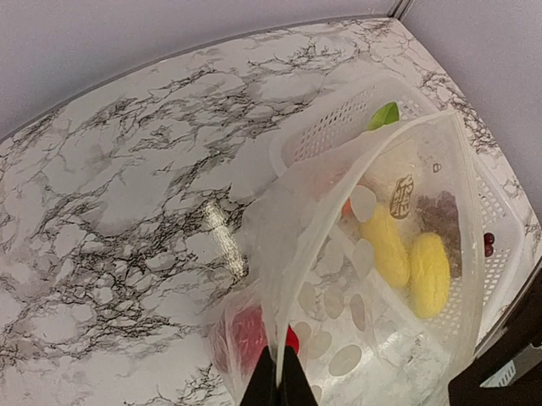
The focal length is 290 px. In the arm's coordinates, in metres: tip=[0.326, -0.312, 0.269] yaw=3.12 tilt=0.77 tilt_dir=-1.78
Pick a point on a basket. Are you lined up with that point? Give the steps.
Basket: pixel (337, 118)
Spot straight below the gripper: (243, 318)
Offset right in the image: about 0.115 m
Offset up in the image: about 0.248 m
Image right, in the arm's axes = (cos(yaw), sin(yaw)) = (cos(3.12), sin(3.12)) = (-1.000, 0.022)
Image up, in the arm's axes = (-sin(yaw), cos(yaw)) = (-0.022, -1.000)
Move = offset right * image right + offset up * image up = 0.115 * (-1.000, 0.022) + 0.248 * (-0.022, -1.000) = (-0.120, -0.245) m
New position = tip + move = (0.326, -0.312) + (-0.120, -0.245) = (0.206, -0.557) m
Distance to move = sqrt((-0.120)^2 + (-0.245)^2) = 0.273 m
Lined up (within 0.02 m)? 0.273 >= 0.02, so no
